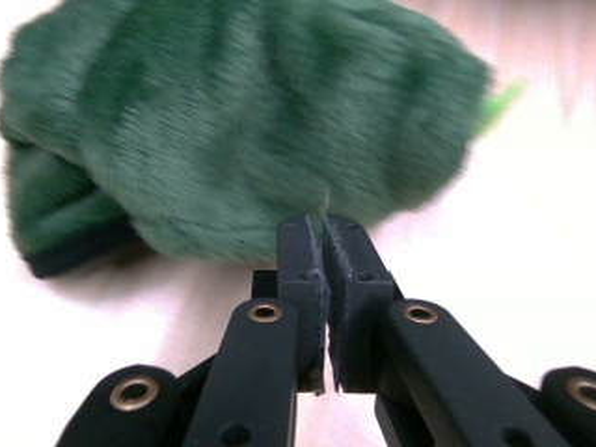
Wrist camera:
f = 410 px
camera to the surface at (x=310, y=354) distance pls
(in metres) Approximately 0.077 m.
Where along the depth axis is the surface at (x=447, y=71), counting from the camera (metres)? Approximately 0.093 m.
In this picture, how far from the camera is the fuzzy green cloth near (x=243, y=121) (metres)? Approximately 0.108 m.
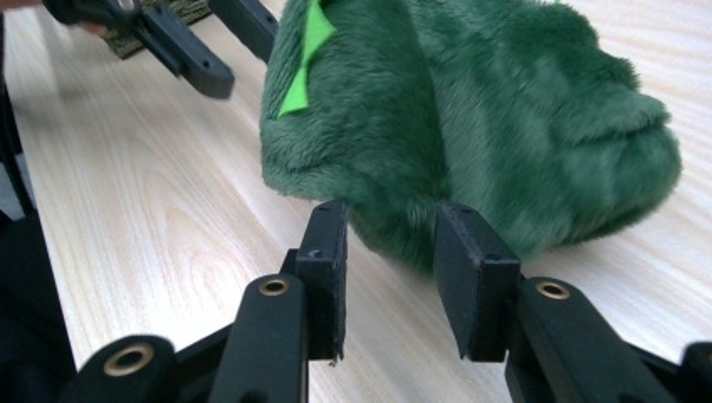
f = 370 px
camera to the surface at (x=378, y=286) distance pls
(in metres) Approximately 0.164 m.
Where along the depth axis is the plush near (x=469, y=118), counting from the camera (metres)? Approximately 0.138 m.
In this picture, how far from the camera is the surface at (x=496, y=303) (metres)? Approximately 0.071 m.
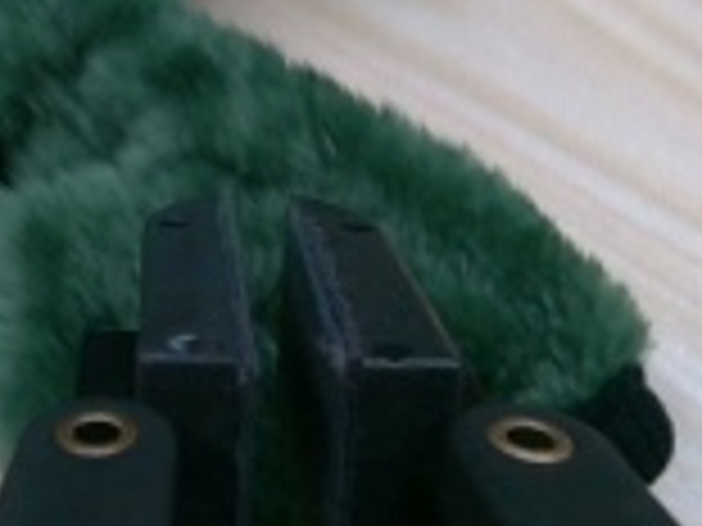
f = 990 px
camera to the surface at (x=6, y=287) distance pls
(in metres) Approximately 0.097 m.
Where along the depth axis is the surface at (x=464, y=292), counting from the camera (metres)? Approximately 0.109 m.
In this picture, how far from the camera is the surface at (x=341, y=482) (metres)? Approximately 0.075 m.
